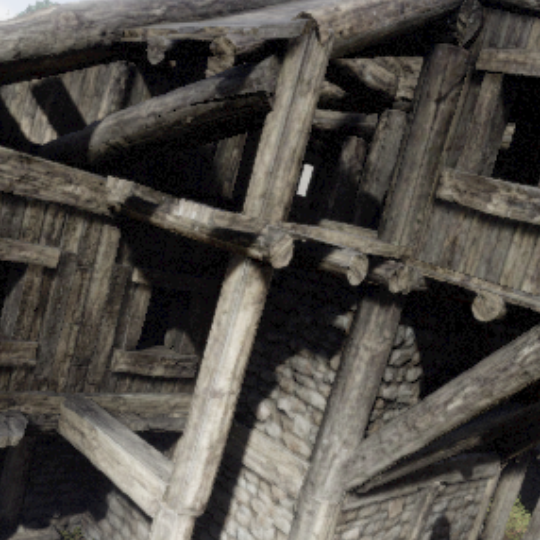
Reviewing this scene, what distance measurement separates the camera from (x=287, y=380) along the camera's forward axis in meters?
7.86

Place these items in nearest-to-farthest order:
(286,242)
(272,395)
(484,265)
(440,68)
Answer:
(286,242) < (484,265) < (440,68) < (272,395)

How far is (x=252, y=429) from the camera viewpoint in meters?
8.04

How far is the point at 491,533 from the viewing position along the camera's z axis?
1265 cm

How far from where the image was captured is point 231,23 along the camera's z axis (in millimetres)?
5877

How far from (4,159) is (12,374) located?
2413 mm

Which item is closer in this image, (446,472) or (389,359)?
(389,359)

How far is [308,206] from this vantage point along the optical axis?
56.4 ft

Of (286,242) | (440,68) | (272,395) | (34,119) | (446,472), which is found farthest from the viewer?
(34,119)

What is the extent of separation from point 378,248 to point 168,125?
8.22 ft

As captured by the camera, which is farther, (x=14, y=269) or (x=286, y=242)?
(x=14, y=269)

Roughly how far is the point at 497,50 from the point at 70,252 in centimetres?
499

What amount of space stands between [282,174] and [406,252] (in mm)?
2126

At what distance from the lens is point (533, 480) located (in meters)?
16.3

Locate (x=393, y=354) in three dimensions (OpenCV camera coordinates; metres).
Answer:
(1.53, 1.09, 7.54)

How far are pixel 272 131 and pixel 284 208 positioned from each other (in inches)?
26.0

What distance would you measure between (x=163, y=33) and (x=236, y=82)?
1085 mm

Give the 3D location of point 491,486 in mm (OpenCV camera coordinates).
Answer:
(4033, 3970, 10741)

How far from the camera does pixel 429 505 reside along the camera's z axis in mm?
8910

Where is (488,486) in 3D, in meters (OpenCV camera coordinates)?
(3.95, 3.95, 10.69)

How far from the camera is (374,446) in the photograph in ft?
22.7

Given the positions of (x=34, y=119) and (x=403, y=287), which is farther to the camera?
(x=34, y=119)

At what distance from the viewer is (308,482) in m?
7.24
